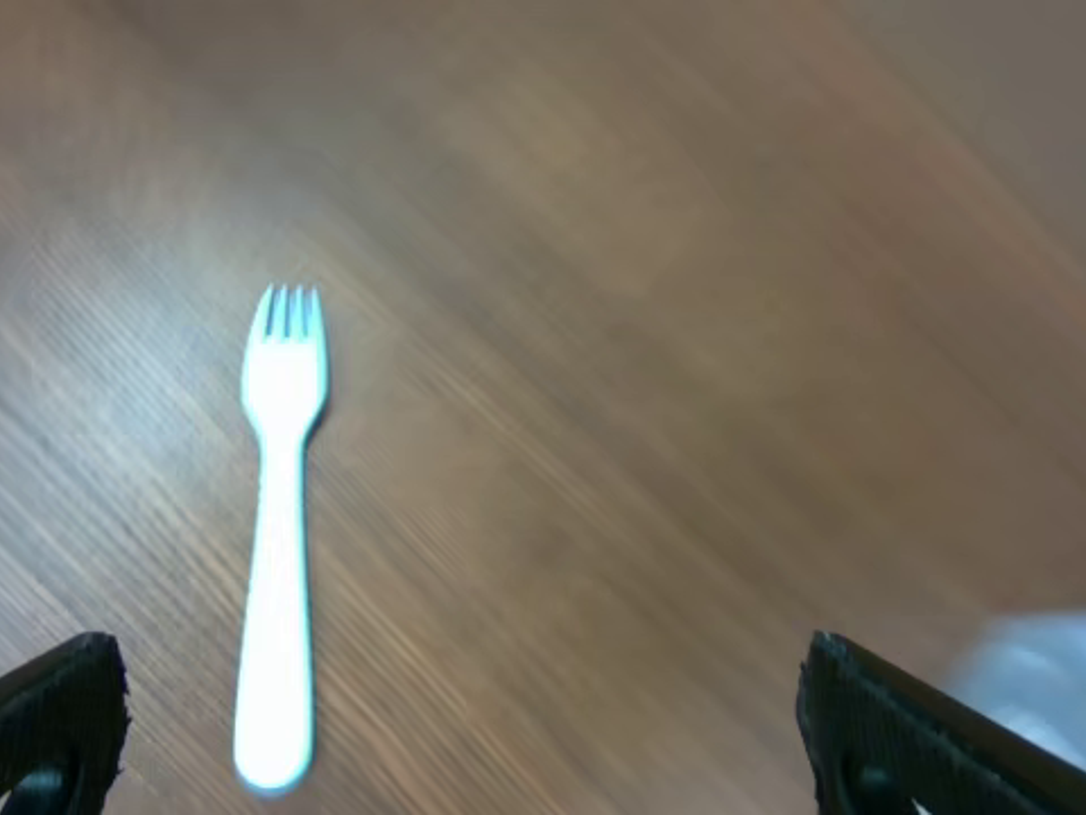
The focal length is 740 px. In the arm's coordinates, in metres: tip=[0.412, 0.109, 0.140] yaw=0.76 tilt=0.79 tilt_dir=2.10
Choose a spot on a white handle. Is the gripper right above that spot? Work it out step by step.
White handle: at (272, 702)
Going straight down, the gripper lands at: (358, 651)
Error right in the image ~ -0.025 m
Error up in the image ~ -0.015 m
Image right, in the arm's axes = (cos(yaw), sin(yaw)) = (cos(0.76), sin(0.76)) = (0.725, 0.689)
Image up, in the arm's axes = (-sin(yaw), cos(yaw)) = (-0.689, 0.725)
Move = error right * image right + error up * image up = -0.025 * (0.725, 0.689) + (-0.015) * (-0.689, 0.725) = (-0.008, -0.028) m
New position = tip + move = (0.412, 0.109) + (-0.008, -0.028) = (0.404, 0.081) m
Length of the move = sqrt((-0.008)**2 + (-0.028)**2) = 0.029 m
Lined up (within 0.02 m)? 0.029 >= 0.02, so no
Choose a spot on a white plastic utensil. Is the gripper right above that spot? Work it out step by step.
White plastic utensil: at (288, 372)
Going straight down, the gripper lands at: (358, 651)
Error right in the image ~ -0.028 m
Error up in the image ~ 0.091 m
Image right, in the arm's axes = (cos(yaw), sin(yaw)) = (cos(0.76), sin(0.76)) = (0.725, 0.689)
Image up, in the arm's axes = (-sin(yaw), cos(yaw)) = (-0.689, 0.725)
Move = error right * image right + error up * image up = -0.028 * (0.725, 0.689) + 0.091 * (-0.689, 0.725) = (-0.083, 0.047) m
New position = tip + move = (0.412, 0.109) + (-0.083, 0.047) = (0.329, 0.156) m
Length of the move = sqrt((-0.083)**2 + 0.047**2) = 0.095 m
Lined up (within 0.02 m)? 0.095 >= 0.02, so no
